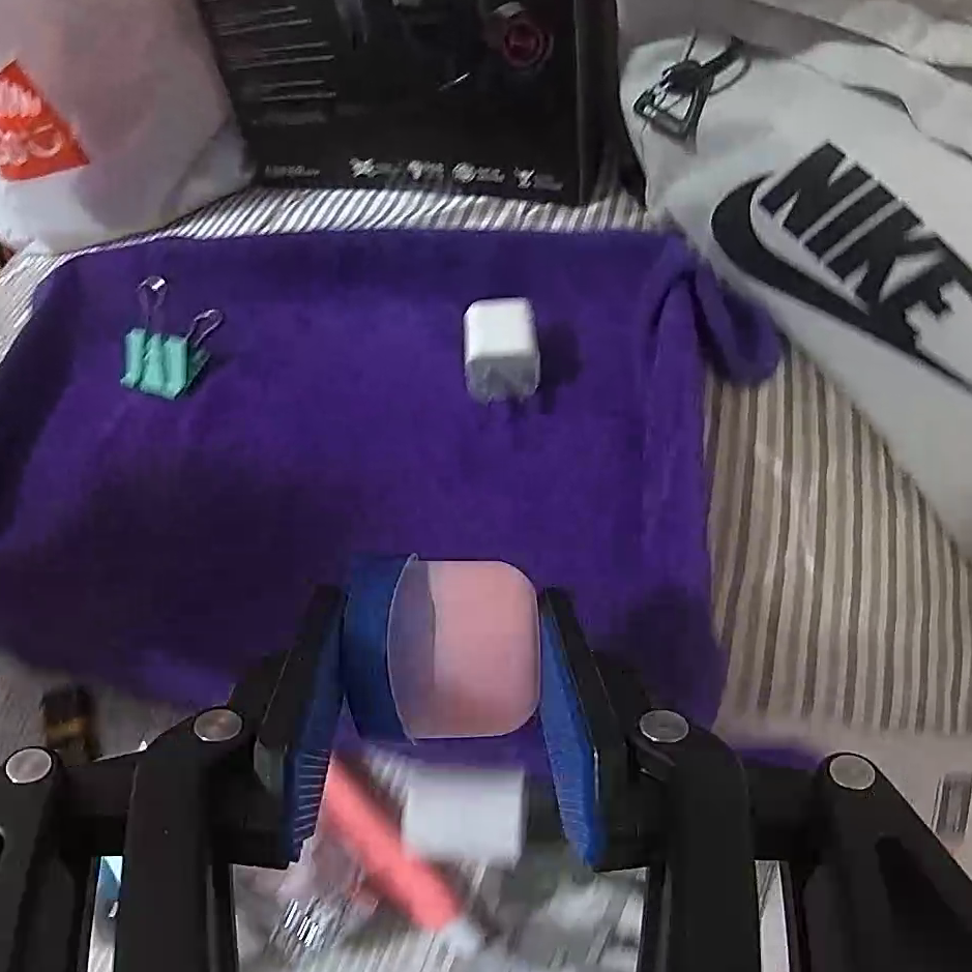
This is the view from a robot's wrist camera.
For the log: distance between the pink pen near (398, 848) and the binder clip near (167, 358)?
Options: 4.2 inches | 9.0 inches
Answer: 9.0 inches
For the log: distance between the purple cloth near (325, 465) and the charger plug near (498, 351)?
Options: 1.7 inches | 0.9 inches | 3.2 inches | 0.5 inches
Answer: 3.2 inches
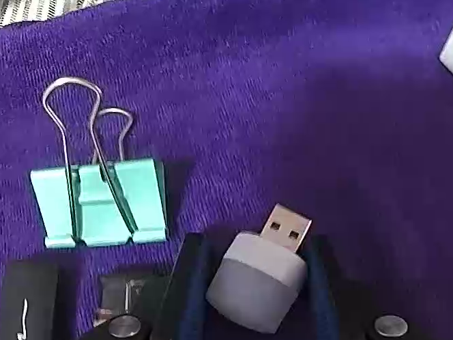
For the log: distance between the purple towel near (297, 77) and the black stick near (28, 306)?
Options: 8.6 inches | 2.9 inches | 14.8 inches | 5.0 inches
Answer: 5.0 inches
For the log: distance between the teal binder clip near (99, 196) and the small white USB light near (260, 275)?
Options: 0.5 inches | 0.2 inches | 2.1 inches | 1.0 inches
Answer: 2.1 inches
